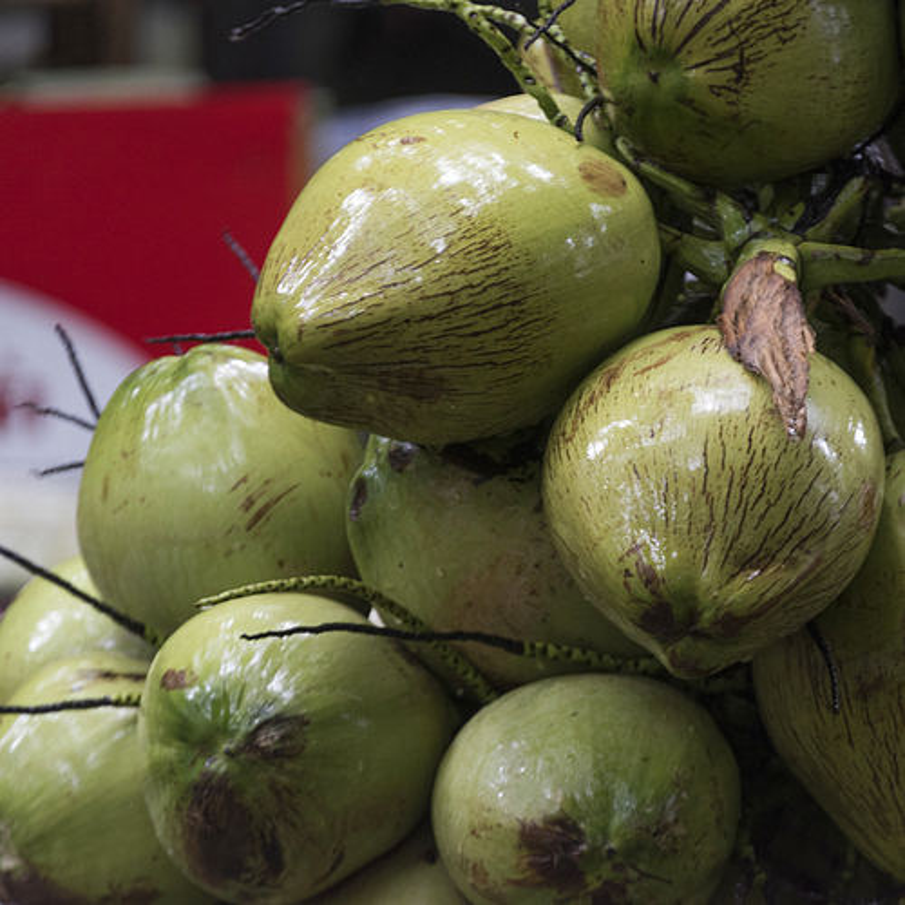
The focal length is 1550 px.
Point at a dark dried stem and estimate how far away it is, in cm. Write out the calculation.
Location: (828, 661)
Edge pixels: (813, 619), (840, 710)
Size in the image = √((840 - 813)² + (710 - 619)²) = 95 px
Physical size ≈ 4.9 cm
Distance = focal length × physical size / size in the image = 1550 × 4.9 / 95 = 79.9 cm
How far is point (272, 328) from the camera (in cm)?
81.3
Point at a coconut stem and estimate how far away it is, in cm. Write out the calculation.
Location: (377, 605)
Edge pixels: (203, 598), (496, 692)
Size in the image = √((496 - 203)² + (692 - 598)²) = 308 px
Physical size ≈ 18.7 cm
Distance = focal length × physical size / size in the image = 1550 × 18.7 / 308 = 94.1 cm
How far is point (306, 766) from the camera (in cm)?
86.5
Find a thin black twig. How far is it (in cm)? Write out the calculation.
Location: (390, 634)
Edge pixels: (248, 634), (523, 645)
Size in the image = √((523 - 248)² + (645 - 634)²) = 275 px
Physical size ≈ 16.0 cm
Distance = focal length × physical size / size in the image = 1550 × 16.0 / 275 = 90.2 cm
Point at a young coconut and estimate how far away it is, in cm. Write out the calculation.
Location: (455, 276)
Edge pixels: (266, 344), (650, 207)
Size in the image = √((650 - 266)² + (344 - 207)²) = 408 px
Physical size ≈ 21.3 cm
Distance = focal length × physical size / size in the image = 1550 × 21.3 / 408 = 80.9 cm
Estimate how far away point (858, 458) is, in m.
0.762
